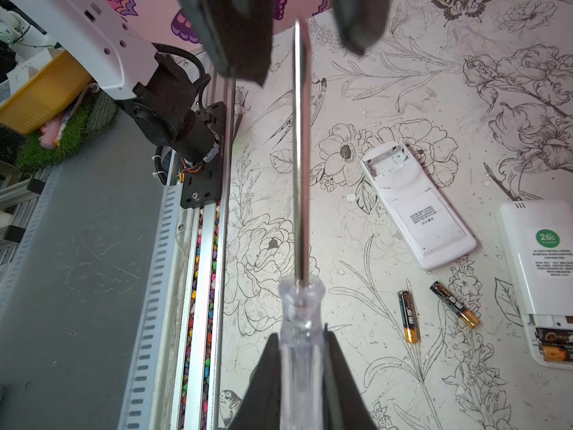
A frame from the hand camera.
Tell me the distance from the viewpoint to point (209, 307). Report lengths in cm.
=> Close to 32.4 cm.
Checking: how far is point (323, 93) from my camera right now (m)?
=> I'd say 0.385 m.
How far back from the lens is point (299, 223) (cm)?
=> It's 7.6 cm away.
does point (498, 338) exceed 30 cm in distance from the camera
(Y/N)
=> N
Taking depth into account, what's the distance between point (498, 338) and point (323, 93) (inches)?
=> Around 14.2 in.
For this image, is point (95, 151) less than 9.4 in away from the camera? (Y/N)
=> N
